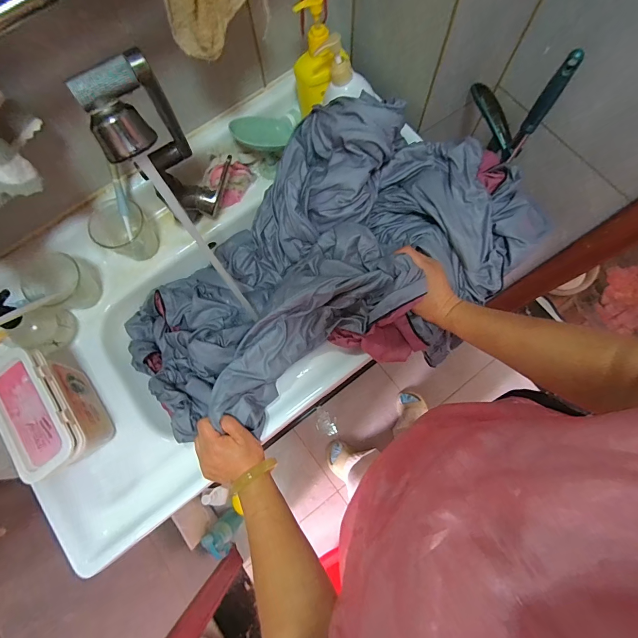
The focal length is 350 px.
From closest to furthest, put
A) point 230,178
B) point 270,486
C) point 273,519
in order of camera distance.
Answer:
1. point 273,519
2. point 270,486
3. point 230,178

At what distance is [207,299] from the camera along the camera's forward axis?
1.907 feet

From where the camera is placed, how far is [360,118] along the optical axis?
0.46m

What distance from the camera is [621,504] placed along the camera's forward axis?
0.19m

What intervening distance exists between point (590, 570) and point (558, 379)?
0.713 ft

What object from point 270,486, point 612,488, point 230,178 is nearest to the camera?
point 612,488

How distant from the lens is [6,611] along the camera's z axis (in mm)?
501

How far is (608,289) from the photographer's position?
129.1 centimetres

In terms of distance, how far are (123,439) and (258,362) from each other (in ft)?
0.82

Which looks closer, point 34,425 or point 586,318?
point 34,425

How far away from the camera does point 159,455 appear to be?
0.54 meters

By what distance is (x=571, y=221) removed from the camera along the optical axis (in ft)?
2.32

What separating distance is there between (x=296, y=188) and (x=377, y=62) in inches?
12.25

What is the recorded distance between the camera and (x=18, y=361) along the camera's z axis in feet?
1.45

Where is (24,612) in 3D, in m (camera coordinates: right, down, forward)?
(-0.442, 0.439, 0.519)

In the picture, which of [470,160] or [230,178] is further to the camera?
[230,178]

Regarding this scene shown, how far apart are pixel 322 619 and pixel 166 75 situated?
26.08 inches

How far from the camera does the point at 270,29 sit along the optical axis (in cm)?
52.2

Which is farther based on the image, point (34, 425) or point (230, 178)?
point (230, 178)

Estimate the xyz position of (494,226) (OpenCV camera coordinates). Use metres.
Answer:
(0.260, -0.137, 0.514)

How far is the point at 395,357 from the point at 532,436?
0.758 feet

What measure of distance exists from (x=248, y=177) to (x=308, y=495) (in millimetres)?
1034

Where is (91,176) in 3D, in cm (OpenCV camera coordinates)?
(-35.2, -22.0, 53.5)
